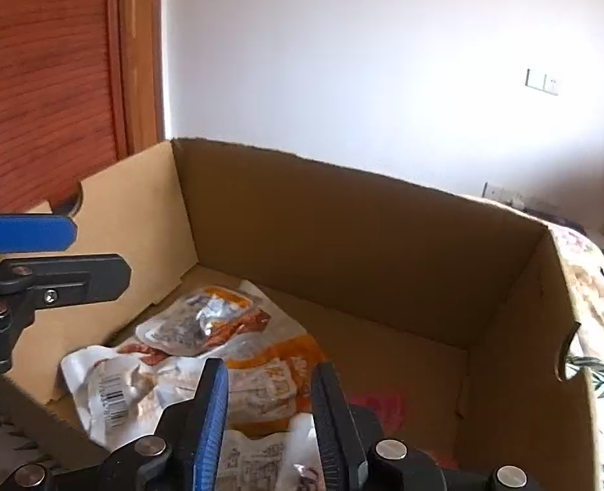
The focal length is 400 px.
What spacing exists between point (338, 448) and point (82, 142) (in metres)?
1.145

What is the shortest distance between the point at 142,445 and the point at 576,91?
80.63 inches

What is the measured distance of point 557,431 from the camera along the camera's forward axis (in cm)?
12.6

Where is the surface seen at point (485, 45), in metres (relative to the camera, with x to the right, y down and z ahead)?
(0.832, -0.895, 1.510)

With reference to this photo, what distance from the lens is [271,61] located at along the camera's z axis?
1851 mm

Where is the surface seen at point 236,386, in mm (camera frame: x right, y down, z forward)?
(-40, 87, 236)

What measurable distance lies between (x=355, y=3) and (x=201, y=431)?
1.921m

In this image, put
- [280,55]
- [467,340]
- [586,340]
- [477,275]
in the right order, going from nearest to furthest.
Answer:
[477,275], [467,340], [586,340], [280,55]

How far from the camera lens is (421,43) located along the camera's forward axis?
1605 millimetres

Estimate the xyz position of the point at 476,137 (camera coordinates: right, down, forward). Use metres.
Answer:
(0.829, -0.514, 1.738)

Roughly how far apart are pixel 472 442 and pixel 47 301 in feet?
0.763

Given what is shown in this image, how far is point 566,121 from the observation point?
1.531 metres

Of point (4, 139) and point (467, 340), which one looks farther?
point (4, 139)

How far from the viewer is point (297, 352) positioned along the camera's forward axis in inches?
10.65

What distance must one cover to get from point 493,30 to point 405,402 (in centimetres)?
179.2

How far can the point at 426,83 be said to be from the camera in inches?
66.65

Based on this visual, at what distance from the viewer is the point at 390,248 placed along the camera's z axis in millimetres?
288

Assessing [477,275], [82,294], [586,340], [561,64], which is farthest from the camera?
[561,64]

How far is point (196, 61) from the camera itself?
1953mm

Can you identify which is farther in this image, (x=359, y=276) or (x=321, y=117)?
(x=321, y=117)

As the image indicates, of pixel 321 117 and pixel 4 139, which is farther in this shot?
pixel 321 117

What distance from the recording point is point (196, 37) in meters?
1.885

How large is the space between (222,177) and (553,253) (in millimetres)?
249
